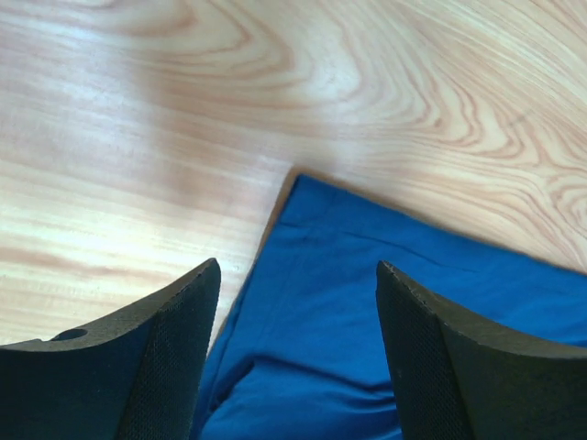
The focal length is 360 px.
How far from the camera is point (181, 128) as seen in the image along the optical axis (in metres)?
0.14

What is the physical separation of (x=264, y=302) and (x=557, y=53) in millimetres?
189

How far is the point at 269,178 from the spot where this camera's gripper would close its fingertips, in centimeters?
4.5

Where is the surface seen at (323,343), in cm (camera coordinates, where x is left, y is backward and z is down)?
(-1.7, -25.3, 8.5)

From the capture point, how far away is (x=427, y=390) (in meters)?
0.09

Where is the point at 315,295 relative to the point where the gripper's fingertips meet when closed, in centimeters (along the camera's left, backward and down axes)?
(-1.1, -7.0, 2.4)

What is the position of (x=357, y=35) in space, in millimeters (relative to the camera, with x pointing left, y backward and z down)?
(-22, -133, -70)

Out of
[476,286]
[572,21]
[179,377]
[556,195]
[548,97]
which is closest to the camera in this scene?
[179,377]

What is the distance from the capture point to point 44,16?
0.11 metres

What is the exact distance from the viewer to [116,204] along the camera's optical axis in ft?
0.51

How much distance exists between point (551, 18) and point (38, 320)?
0.28 meters

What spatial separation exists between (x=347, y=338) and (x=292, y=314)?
0.06 meters

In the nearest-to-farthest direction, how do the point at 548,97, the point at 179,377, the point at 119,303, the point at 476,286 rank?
the point at 179,377 → the point at 548,97 → the point at 119,303 → the point at 476,286

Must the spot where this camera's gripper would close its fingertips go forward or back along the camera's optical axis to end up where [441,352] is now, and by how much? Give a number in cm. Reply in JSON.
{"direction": "back", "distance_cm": 6.9}

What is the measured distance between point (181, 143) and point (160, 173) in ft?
0.06

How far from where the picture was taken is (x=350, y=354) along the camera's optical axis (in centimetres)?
27.1

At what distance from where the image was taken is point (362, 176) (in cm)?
17.3

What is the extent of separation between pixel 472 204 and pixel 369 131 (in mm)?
85

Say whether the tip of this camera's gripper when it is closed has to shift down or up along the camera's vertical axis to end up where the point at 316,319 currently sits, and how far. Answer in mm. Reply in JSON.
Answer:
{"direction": "down", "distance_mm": 43}

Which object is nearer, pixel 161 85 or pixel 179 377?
pixel 179 377

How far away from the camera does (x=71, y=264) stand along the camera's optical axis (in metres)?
0.17

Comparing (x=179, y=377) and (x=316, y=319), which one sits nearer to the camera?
(x=179, y=377)

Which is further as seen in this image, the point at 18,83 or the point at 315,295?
the point at 315,295

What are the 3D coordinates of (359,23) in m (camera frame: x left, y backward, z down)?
(-0.022, -0.130, -0.073)

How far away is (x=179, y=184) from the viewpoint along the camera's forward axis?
15.5cm

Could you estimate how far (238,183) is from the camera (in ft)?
0.53

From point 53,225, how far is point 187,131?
74 millimetres
